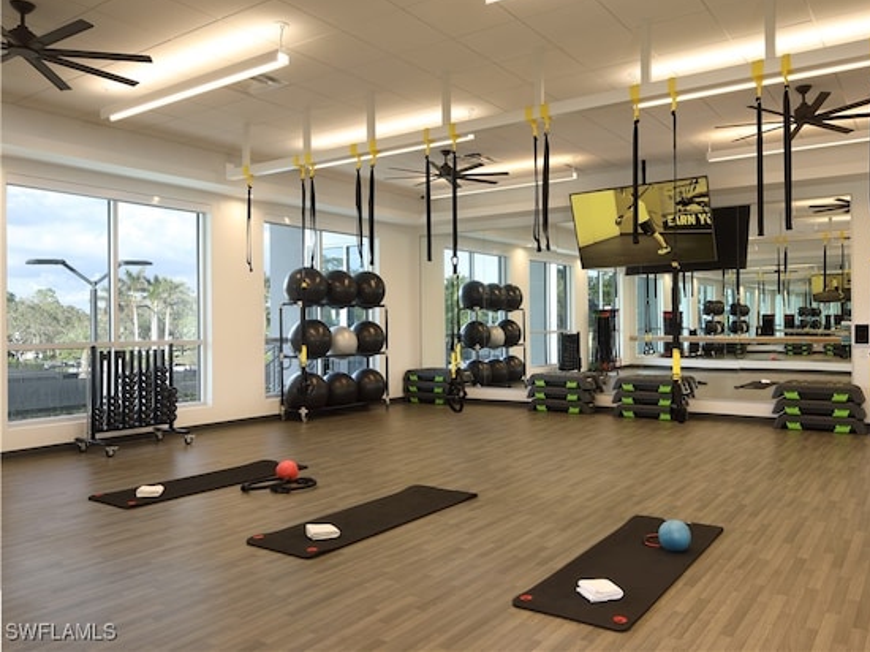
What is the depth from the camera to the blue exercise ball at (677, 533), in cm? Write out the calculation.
Edge pixels: (657, 536), (692, 536)
True span across the line of sight ≈ 18.0 cm
Apparent span = 692 - 657 = 35 px
Focal length ≈ 700 px
Distance from the camera = focal length × true span / apparent span = 700 × 18.0 / 35 = 360.0 cm
